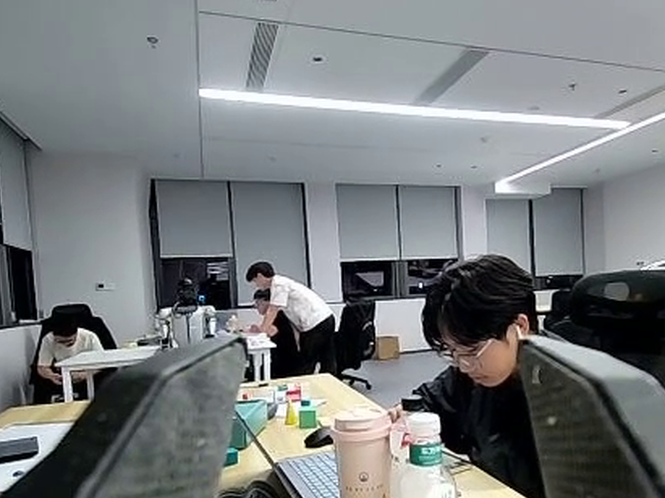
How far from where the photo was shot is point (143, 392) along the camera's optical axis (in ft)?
0.226

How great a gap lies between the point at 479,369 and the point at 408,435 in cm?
39.8

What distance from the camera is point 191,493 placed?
0.075m

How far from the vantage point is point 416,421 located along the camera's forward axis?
1.886ft

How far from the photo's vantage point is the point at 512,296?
2.943 ft

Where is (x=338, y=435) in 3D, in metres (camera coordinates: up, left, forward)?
(-0.256, -0.009, 0.646)

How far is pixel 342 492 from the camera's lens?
0.640m

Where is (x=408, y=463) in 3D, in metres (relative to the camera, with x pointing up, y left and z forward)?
(-0.262, -0.093, 0.568)

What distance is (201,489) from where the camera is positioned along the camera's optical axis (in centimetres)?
7.8

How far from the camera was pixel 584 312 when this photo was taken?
125.6 cm

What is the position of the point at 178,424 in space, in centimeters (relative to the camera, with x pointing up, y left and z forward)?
(-2.6, 2.3, 7.3)

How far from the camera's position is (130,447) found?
6.3 centimetres

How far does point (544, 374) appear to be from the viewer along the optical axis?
0.081 meters

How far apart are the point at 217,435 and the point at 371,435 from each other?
59.1 cm
